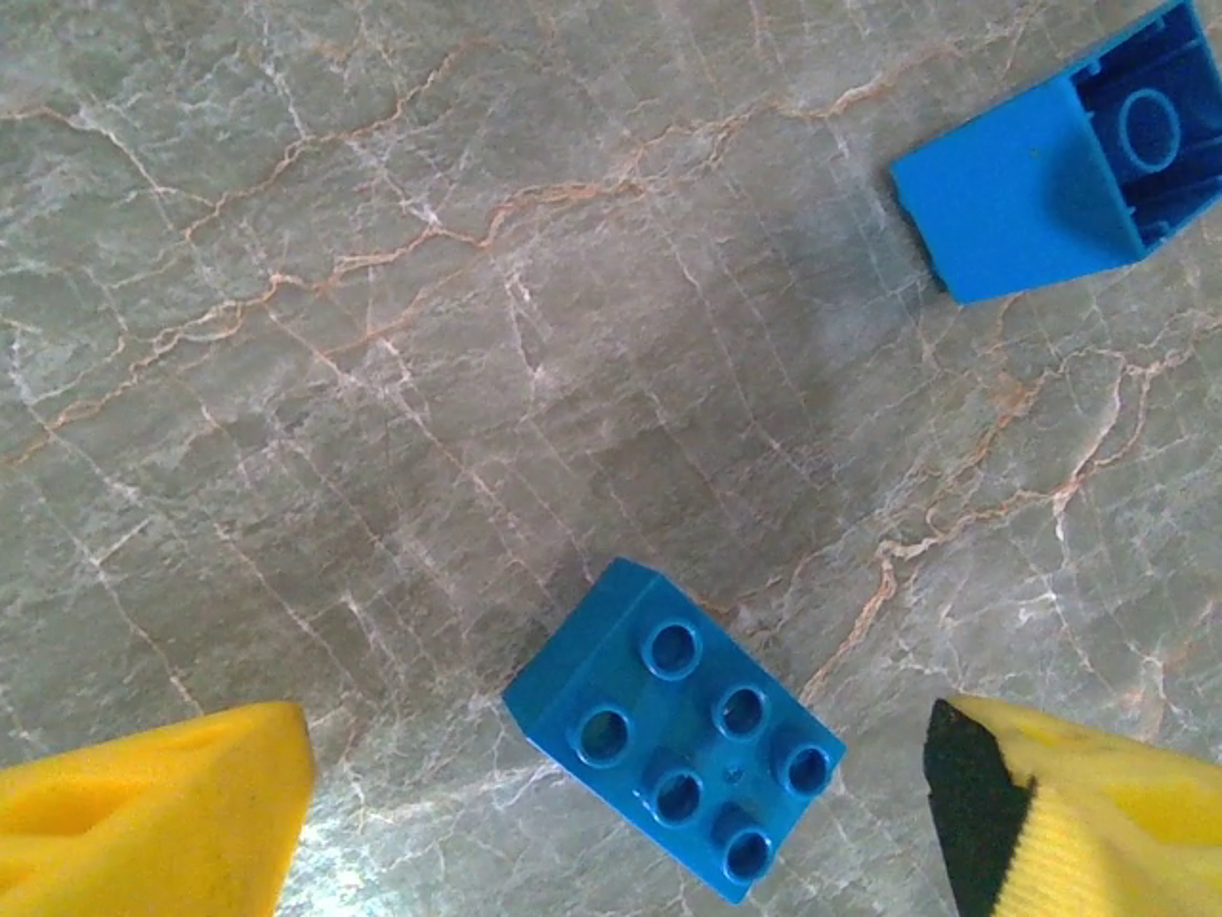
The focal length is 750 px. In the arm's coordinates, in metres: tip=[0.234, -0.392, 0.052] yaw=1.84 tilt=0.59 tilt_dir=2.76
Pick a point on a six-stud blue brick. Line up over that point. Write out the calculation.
Six-stud blue brick: at (674, 726)
Going straight down, the gripper lands at: (565, 697)
Error right in the picture ≈ 0.017 m
Error up in the picture ≈ -0.007 m
Picture right, in the arm's axes = (cos(yaw), sin(yaw)) = (cos(1.84), sin(1.84)) = (-0.266, 0.964)
Picture up, in the arm's axes = (-sin(yaw), cos(yaw)) = (-0.964, -0.266)
Move = error right * picture right + error up * picture up = 0.017 * (-0.266, 0.964) + (-0.007) * (-0.964, -0.266) = (0.002, 0.018) m
Target = tip + move = (0.234, -0.392) + (0.002, 0.018) = (0.236, -0.374) m
Length of the move = sqrt(0.002^2 + 0.018^2) = 0.018 m
Lined up before the move (within 0.02 m)? 0.018 < 0.02, so yes
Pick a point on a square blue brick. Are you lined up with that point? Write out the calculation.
Square blue brick: at (1060, 170)
Going straight down, the gripper lands at: (565, 697)
Error right in the picture ≈ 0.076 m
Error up in the picture ≈ 0.080 m
Picture right, in the arm's axes = (cos(yaw), sin(yaw)) = (cos(1.84), sin(1.84)) = (-0.266, 0.964)
Picture up, in the arm's axes = (-sin(yaw), cos(yaw)) = (-0.964, -0.266)
Move = error right * picture right + error up * picture up = 0.076 * (-0.266, 0.964) + 0.080 * (-0.964, -0.266) = (-0.097, 0.052) m
Target = tip + move = (0.234, -0.392) + (-0.097, 0.052) = (0.137, -0.340) m
Length of the move = sqrt((-0.097)^2 + 0.052^2) = 0.110 m
Lined up (within 0.02 m)? 0.110 >= 0.02, so no
